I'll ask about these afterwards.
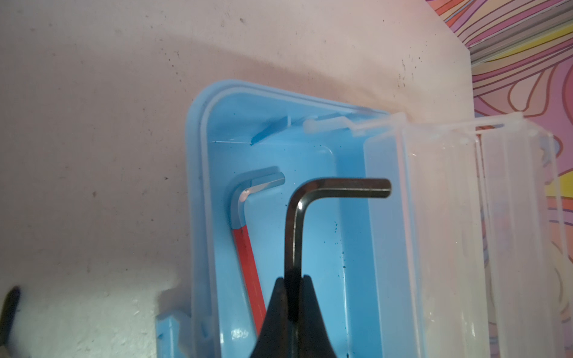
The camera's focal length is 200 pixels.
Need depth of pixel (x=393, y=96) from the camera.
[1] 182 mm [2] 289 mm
2
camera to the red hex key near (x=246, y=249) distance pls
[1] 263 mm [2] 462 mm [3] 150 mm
3
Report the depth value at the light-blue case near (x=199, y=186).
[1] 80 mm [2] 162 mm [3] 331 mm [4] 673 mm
1
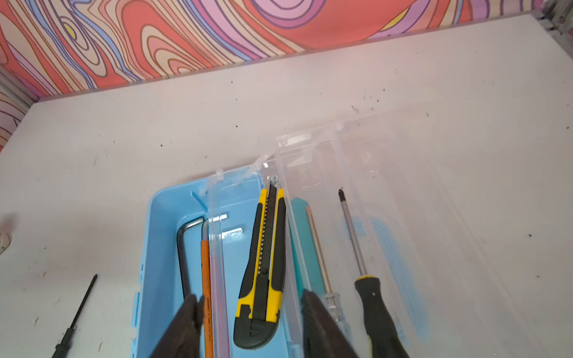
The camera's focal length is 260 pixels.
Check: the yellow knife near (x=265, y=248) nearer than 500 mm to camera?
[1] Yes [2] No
1
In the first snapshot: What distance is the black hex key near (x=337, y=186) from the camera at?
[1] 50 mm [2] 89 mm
2
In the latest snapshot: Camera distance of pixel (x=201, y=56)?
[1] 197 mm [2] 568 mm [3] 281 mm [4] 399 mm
2
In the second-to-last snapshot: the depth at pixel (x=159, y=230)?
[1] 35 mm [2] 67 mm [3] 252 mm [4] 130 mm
4
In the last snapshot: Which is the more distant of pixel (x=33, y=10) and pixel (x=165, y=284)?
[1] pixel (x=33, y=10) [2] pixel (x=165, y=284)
1
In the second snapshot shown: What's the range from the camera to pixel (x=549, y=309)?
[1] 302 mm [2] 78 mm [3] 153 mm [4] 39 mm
1
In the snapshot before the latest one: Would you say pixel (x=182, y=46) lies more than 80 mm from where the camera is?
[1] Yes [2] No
1
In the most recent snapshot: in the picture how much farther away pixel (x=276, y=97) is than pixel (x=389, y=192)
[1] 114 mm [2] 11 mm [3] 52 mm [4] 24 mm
1
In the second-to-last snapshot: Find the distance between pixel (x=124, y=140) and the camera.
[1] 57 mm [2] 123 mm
2
